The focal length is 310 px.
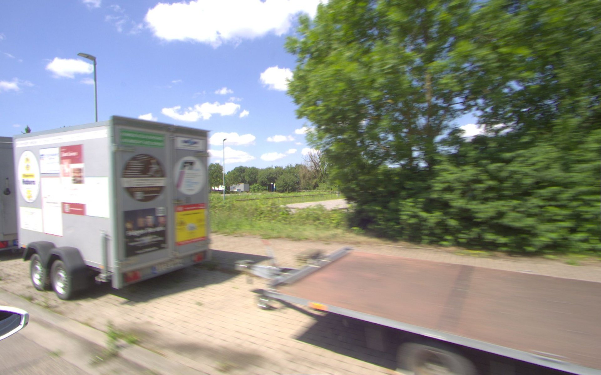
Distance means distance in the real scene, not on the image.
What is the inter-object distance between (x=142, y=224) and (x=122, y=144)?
106cm

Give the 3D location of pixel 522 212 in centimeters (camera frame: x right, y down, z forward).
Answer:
(422, 36, 585)

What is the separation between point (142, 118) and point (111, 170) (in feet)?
2.49

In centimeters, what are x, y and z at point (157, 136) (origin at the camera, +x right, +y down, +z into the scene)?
(-204, -78, 437)

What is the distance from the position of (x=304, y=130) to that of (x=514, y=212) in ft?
22.5

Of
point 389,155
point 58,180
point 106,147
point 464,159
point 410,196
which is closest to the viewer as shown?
point 106,147

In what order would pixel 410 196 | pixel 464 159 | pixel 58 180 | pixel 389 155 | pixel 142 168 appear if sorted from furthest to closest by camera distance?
pixel 389 155
pixel 410 196
pixel 464 159
pixel 58 180
pixel 142 168

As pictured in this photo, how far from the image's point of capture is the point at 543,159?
575 centimetres

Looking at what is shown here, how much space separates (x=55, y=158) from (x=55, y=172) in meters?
0.21

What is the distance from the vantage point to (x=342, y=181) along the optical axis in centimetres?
951

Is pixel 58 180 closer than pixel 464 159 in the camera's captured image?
Yes

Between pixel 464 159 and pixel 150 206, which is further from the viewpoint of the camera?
pixel 464 159

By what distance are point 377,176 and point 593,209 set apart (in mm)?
5158

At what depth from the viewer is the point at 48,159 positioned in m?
4.73

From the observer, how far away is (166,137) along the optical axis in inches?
176

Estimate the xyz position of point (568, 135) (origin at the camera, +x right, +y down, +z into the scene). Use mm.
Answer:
(5117, -1070, 5873)

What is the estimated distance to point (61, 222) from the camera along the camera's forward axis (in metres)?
4.65

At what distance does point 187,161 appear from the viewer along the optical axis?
4.83 meters

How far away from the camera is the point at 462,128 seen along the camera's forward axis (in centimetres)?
1004

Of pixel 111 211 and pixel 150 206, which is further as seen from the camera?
pixel 150 206

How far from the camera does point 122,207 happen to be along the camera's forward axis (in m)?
3.96

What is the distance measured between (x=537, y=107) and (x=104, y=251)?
1059cm

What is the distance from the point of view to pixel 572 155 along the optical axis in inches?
247
